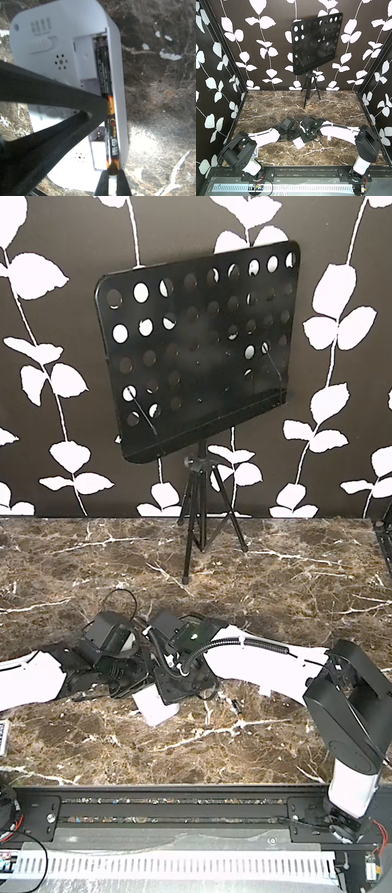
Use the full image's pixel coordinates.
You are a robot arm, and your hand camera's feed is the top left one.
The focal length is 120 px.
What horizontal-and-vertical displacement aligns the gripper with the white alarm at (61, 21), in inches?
Slide 1.3 inches to the left and 3.8 inches up.
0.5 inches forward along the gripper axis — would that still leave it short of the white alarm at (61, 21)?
Yep
